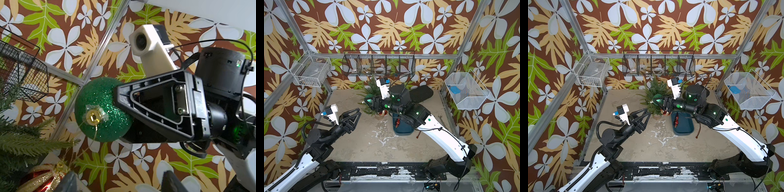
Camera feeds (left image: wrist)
Q1. In the wrist camera image, what side-to-side and up-down translation aligns the tool tip with the green glitter ball seen at 97,103, in m? Just the number. Use signs: + is right and down.
A1. (-0.018, -0.019)

Q2. In gripper-forward terms, how far away is the green glitter ball seen at 97,103 from the tips, in m? Just the number.
A2. 0.049

